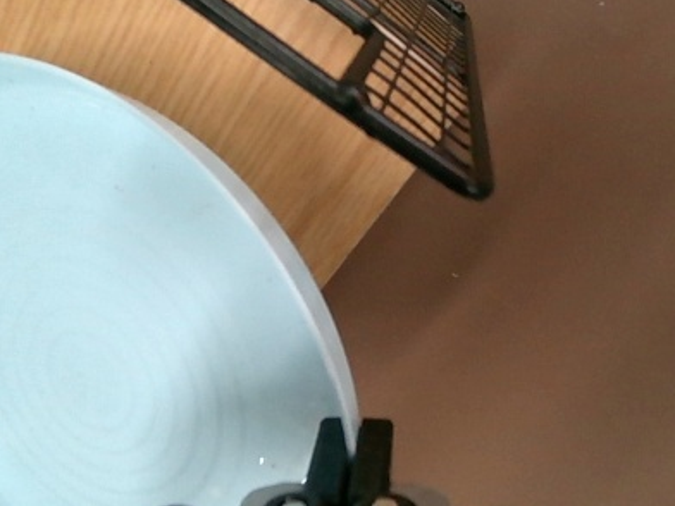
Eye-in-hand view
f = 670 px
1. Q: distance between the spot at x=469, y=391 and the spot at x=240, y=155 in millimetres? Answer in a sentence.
The 3D distance between the spot at x=469, y=391 and the spot at x=240, y=155 comes to 276 mm.
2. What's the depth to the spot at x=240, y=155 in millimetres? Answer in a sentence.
Seen from the camera, the spot at x=240, y=155 lies at a depth of 218 mm.
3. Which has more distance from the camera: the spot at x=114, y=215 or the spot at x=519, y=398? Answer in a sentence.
Checking the spot at x=519, y=398 against the spot at x=114, y=215, the farther from the camera turns out to be the spot at x=519, y=398.
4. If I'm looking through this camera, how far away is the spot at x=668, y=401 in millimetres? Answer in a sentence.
The camera sees the spot at x=668, y=401 at a depth of 414 mm.
